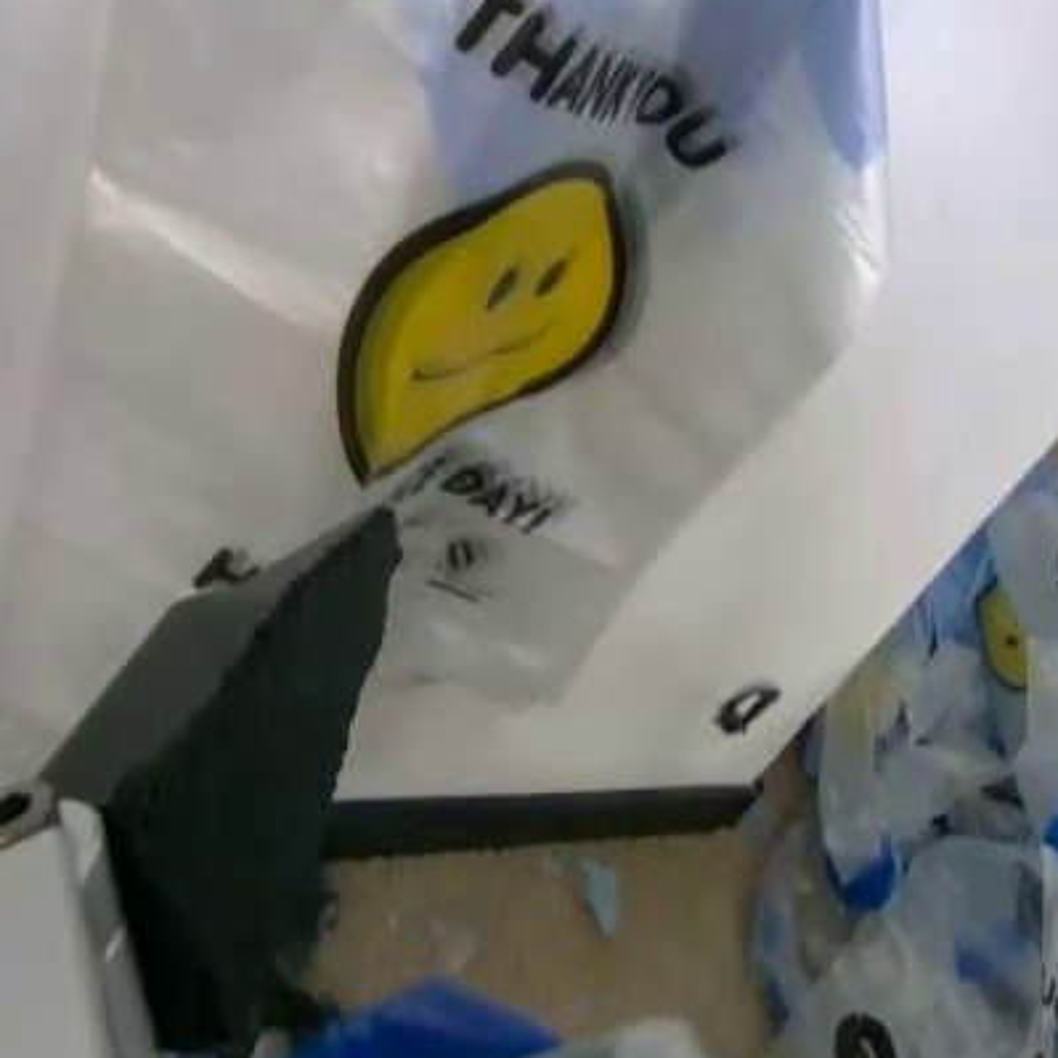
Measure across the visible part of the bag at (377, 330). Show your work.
Real size ≈ 29.0 cm
Endpoints: (59, 330), (852, 330)
Size in pixels = 852 − 59 = 793 px
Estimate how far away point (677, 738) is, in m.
0.718
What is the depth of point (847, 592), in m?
0.681
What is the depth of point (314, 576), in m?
0.105
